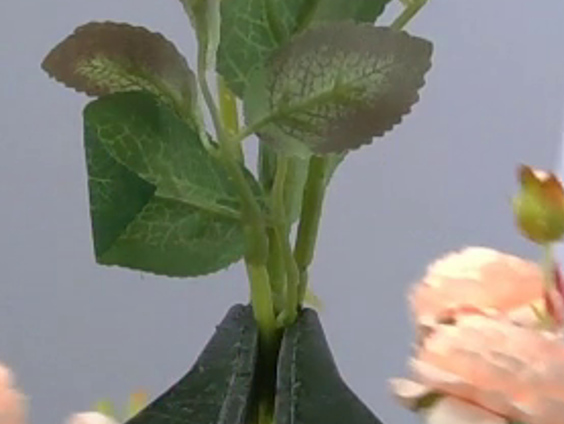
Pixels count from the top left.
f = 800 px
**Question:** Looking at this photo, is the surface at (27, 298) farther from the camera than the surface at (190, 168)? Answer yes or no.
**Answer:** Yes

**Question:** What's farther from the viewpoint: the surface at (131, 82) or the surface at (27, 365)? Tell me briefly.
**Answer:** The surface at (27, 365), I'd say.

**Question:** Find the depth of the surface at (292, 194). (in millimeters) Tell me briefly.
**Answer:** I'd estimate 135 mm.

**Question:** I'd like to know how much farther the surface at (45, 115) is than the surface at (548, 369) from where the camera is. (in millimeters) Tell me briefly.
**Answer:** 244 mm, approximately.

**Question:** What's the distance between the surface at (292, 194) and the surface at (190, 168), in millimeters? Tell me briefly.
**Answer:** Best guess: 18 mm.

